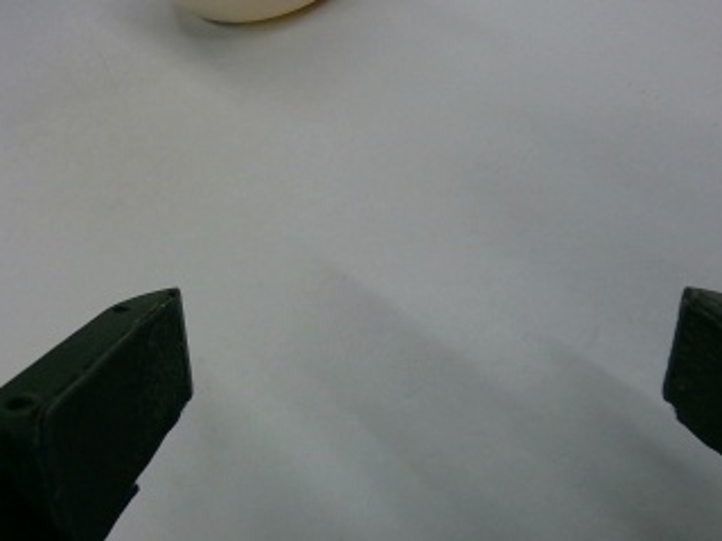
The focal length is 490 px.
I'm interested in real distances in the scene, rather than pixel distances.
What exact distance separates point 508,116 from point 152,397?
0.138 m

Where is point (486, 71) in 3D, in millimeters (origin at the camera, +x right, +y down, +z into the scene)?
(45, -72, 174)

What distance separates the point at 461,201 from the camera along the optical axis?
0.149 m

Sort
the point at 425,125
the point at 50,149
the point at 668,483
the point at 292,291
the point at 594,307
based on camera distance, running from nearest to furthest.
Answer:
the point at 668,483 → the point at 594,307 → the point at 292,291 → the point at 425,125 → the point at 50,149

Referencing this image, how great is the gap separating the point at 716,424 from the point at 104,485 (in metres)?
0.091

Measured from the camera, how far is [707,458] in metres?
0.104

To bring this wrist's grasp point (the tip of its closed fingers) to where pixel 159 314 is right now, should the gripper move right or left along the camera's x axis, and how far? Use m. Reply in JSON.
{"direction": "left", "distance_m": 0.046}

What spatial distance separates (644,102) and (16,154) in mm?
236

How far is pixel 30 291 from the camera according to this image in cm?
16.6

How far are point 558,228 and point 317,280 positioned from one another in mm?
72

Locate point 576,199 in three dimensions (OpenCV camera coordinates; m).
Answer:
(0.064, -0.021, 0.142)

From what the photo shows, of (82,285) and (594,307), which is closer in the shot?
(594,307)

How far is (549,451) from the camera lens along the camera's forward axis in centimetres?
11.1

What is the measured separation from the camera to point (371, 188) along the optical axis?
0.521 feet

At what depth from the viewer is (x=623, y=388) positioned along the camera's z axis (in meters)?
0.115

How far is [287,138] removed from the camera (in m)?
0.177

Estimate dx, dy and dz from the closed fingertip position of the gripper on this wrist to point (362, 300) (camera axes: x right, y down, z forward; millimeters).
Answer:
(-13, 2, 28)

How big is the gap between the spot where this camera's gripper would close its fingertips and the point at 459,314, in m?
0.025

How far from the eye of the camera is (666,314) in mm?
121

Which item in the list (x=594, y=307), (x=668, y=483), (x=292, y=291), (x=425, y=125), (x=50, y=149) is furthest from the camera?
(x=50, y=149)

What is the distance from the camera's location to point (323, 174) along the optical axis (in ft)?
0.542

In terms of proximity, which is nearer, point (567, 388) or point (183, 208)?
point (567, 388)

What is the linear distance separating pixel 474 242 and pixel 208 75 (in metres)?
0.134

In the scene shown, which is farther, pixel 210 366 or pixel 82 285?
pixel 82 285

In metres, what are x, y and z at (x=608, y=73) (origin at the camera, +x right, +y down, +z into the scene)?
(0.084, -0.067, 0.163)

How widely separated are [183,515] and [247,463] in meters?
0.019

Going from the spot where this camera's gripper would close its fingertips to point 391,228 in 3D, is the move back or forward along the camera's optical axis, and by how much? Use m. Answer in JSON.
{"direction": "forward", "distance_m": 0.038}
